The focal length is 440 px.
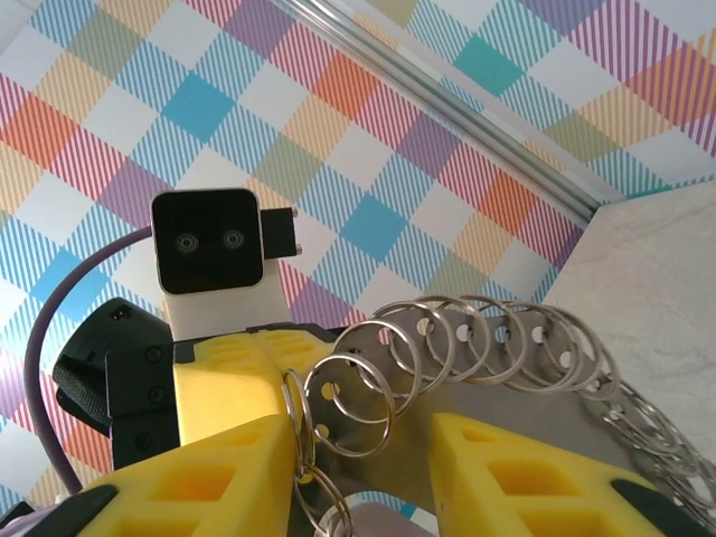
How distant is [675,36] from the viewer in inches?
17.02

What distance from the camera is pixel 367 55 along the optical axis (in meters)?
0.74

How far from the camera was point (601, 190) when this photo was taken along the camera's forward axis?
0.73 m

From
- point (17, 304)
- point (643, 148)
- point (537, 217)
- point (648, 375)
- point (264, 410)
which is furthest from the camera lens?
point (537, 217)

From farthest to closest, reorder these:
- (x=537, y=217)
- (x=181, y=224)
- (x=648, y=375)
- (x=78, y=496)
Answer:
1. (x=537, y=217)
2. (x=648, y=375)
3. (x=181, y=224)
4. (x=78, y=496)

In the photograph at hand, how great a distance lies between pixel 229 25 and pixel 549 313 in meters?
0.77

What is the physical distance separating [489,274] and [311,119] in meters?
0.41

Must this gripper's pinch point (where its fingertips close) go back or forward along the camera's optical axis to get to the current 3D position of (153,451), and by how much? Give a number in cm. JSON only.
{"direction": "forward", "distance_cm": 6.7}

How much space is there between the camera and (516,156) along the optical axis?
0.76 meters

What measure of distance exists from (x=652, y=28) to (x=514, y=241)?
39.5 centimetres

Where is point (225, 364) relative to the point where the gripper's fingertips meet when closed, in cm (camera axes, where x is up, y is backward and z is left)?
(0.9, -2.7, 3.6)

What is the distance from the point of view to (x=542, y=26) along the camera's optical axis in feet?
1.69

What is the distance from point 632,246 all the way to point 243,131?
61.1cm

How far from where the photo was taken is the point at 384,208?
0.75 meters

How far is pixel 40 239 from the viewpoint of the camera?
0.68 m

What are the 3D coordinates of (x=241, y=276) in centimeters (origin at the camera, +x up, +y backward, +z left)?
(-0.3, -18.6, 4.7)

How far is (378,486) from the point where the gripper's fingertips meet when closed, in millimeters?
38

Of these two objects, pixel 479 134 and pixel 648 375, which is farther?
pixel 479 134

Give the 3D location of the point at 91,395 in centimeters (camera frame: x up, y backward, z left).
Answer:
(-6.4, -22.2, 13.3)

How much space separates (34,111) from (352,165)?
20.07 inches

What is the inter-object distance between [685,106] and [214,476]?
624 mm

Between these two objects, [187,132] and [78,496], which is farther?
[187,132]

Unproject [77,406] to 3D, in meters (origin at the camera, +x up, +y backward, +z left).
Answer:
(-0.075, -0.237, 0.150)

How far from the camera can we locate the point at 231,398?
0.350 feet

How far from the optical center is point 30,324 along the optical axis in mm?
677

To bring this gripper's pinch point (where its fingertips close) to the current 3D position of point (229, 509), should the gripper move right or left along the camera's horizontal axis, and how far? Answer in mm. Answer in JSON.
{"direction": "left", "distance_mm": 18}

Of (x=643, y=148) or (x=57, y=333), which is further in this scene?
(x=57, y=333)
